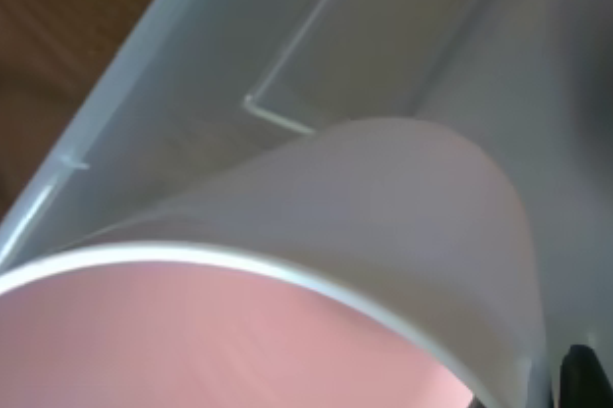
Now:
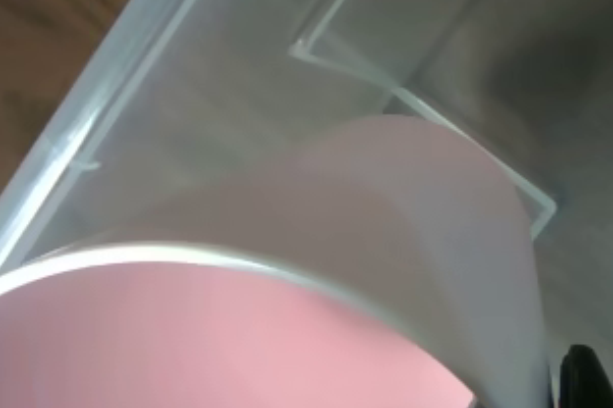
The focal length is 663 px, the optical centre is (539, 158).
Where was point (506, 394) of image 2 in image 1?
on the gripper
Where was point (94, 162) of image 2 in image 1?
[84, 163]
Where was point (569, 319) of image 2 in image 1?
hidden
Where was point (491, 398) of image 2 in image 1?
on the gripper
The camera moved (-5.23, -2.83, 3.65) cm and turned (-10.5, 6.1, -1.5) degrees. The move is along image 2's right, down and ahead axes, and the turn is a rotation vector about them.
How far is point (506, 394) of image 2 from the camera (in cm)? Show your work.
In image 1: it moves with the camera, so can't triangulate
Depth by eye ≈ 7.4 cm
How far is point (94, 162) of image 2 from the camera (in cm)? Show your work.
In image 1: (84, 163)
Lens distortion: small
Without the rotation = (84, 163) rotated by (10.5, -6.1, 1.5) degrees = (-37, 21)
Parallax in y = 21 − 162 = -141 px
Pixels from centre = 21 − 158 = -137 px
Depth = (focal length × move down − pixels from centre × move ahead) ÷ parallax = (663 × (-2.83) − (-137) × 3.65) ÷ (-141) = (-1876.29 − (-500.05)) ÷ (-141) = -1376.24 ÷ (-141) = 9.8 cm
